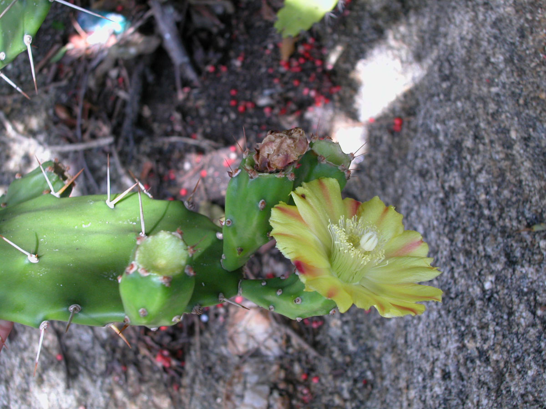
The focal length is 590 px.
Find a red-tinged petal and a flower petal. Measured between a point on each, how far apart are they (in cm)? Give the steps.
Red-tinged petal: pixel (404, 291), depth: about 20.1 cm
Flower petal: pixel (403, 270), depth: about 21.1 cm
Offset across the image: about 0.6 cm
Depth offset = 21.1 - 20.1 = 1.0 cm
Distance = sqrt(offset across the image^2 + depth offset^2) = sqrt(0.6^2 + 1.0^2) = 1.2 cm
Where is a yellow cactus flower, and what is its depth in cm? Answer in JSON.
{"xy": [353, 250], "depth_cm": 20.9}
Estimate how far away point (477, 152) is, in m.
0.30
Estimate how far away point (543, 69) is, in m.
0.28
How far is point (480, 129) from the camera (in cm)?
30.2
